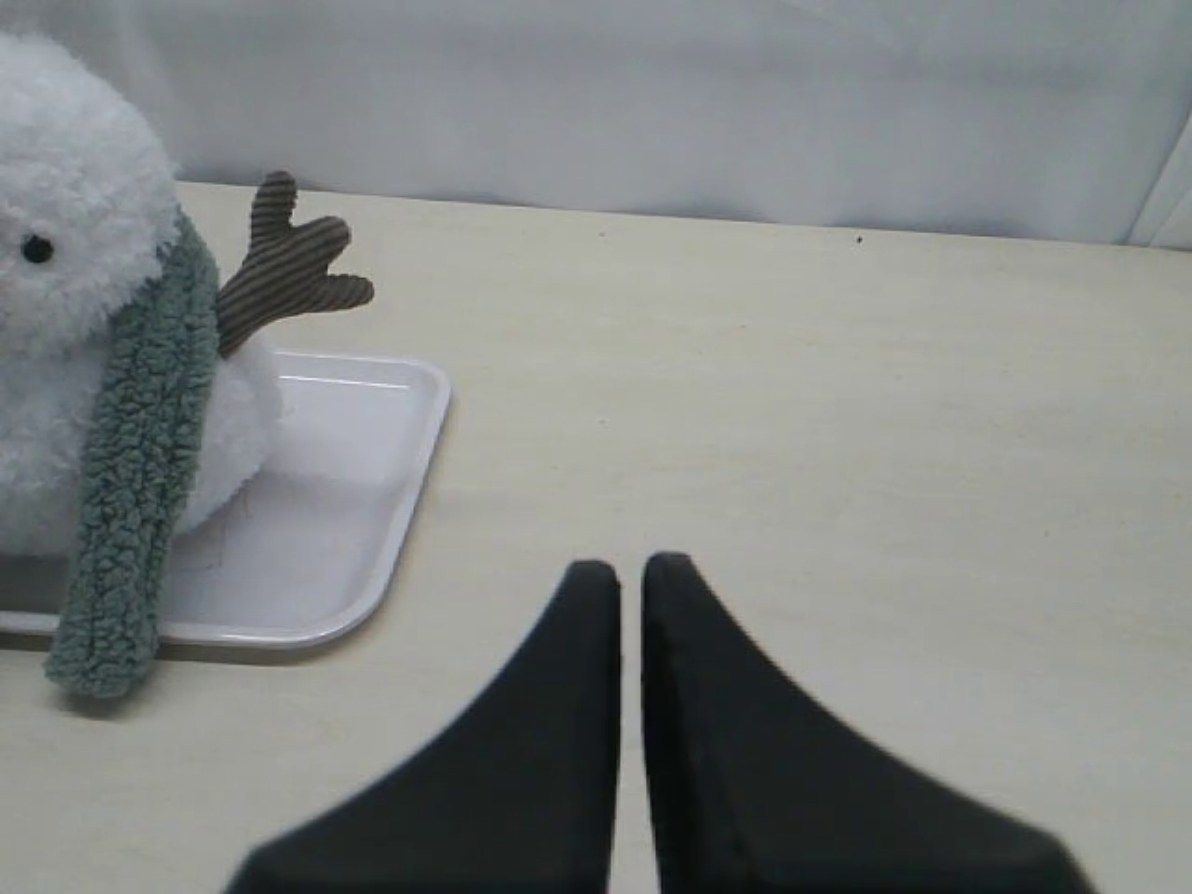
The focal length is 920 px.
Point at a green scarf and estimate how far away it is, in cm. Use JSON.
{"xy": [142, 447], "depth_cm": 30.7}
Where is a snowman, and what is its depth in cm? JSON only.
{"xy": [138, 377], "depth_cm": 30.7}
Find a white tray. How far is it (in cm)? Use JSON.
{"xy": [291, 567], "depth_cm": 37.4}
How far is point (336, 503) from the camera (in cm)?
40.6
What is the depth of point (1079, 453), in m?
0.471
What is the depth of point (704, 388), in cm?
50.3
